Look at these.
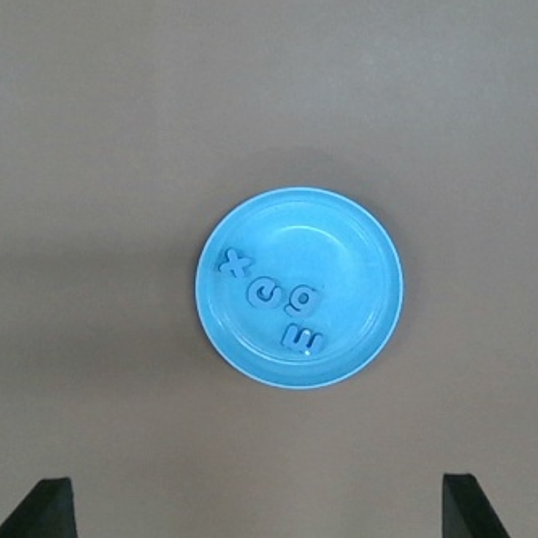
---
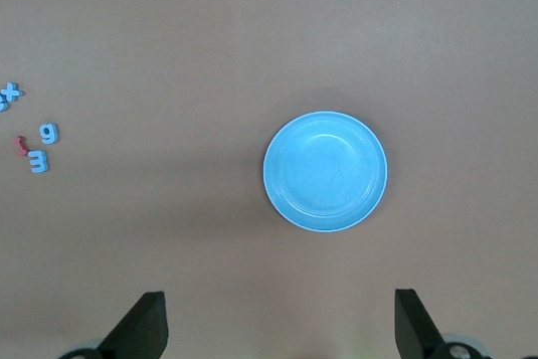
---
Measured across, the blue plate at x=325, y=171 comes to 19.9 centimetres.
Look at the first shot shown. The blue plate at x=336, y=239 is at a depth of 60.8 centimetres.
